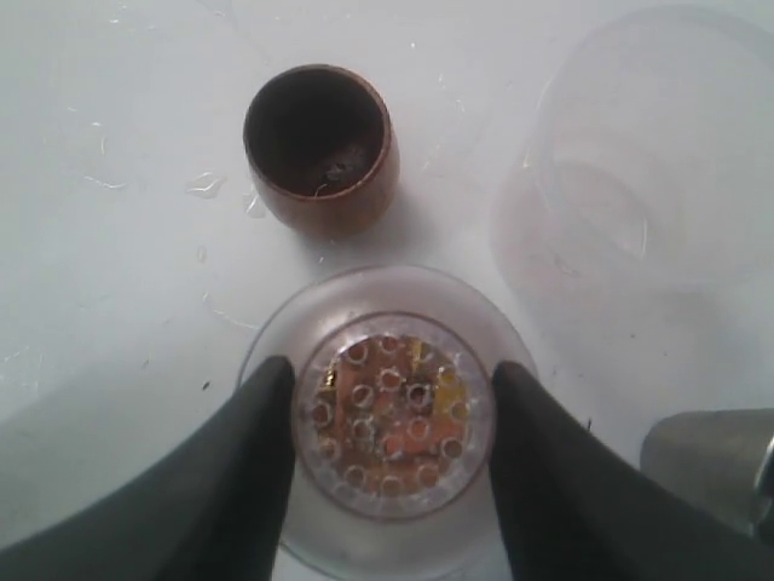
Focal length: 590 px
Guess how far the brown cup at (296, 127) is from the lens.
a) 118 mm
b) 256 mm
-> b)
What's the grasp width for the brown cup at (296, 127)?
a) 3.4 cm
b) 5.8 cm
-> b)
